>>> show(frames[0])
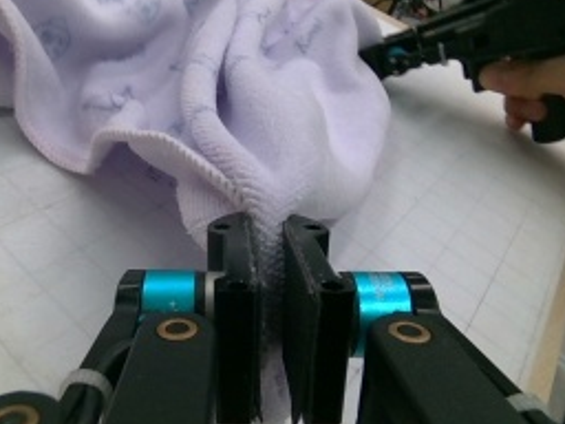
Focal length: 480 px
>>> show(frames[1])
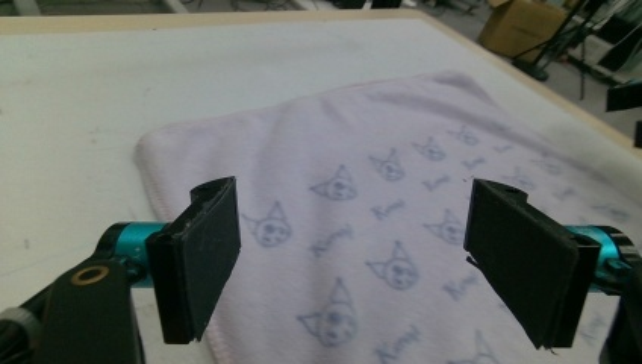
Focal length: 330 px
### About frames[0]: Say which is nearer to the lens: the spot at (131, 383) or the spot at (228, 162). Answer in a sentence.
The spot at (131, 383) is closer to the camera.

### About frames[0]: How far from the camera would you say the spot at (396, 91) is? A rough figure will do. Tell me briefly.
Around 37 cm.

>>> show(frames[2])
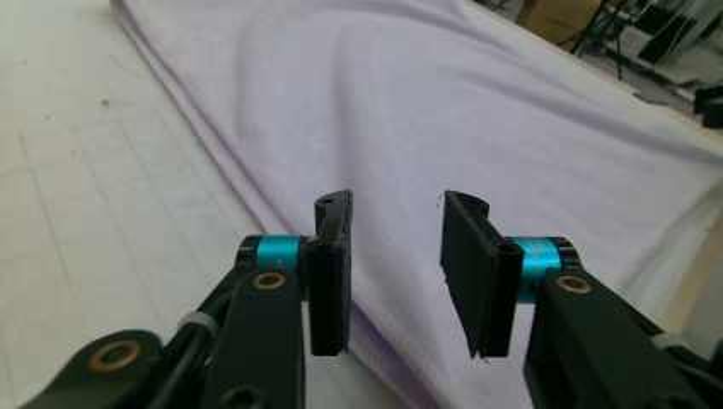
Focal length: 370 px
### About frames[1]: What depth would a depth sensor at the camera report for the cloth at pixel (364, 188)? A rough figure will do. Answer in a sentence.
That's 22 cm.

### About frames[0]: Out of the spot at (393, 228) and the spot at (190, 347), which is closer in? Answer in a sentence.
The nearer one is the spot at (190, 347).

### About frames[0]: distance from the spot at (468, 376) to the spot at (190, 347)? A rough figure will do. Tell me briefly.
Roughly 4 cm.

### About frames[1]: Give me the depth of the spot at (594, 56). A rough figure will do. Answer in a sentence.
The depth is 266 cm.

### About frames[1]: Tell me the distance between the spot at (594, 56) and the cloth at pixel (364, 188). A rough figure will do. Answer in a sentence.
I get 344 cm.

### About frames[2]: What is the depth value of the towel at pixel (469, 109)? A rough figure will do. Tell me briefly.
30 cm from the camera.

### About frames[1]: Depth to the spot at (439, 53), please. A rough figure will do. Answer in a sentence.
It's roughly 43 cm from the lens.

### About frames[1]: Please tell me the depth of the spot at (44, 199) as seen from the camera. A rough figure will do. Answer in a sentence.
The camera is 16 cm from the spot at (44, 199).

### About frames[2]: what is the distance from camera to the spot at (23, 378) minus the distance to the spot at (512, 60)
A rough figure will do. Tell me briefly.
Around -29 cm, I think.

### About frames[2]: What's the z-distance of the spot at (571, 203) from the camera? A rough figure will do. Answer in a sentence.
That's 24 cm.

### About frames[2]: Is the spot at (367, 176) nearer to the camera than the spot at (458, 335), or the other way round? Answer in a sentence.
The spot at (458, 335) is in front.

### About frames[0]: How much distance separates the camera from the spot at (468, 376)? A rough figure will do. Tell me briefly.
6 cm, roughly.

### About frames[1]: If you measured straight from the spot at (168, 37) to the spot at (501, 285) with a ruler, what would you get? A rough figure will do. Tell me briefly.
Close to 32 cm.

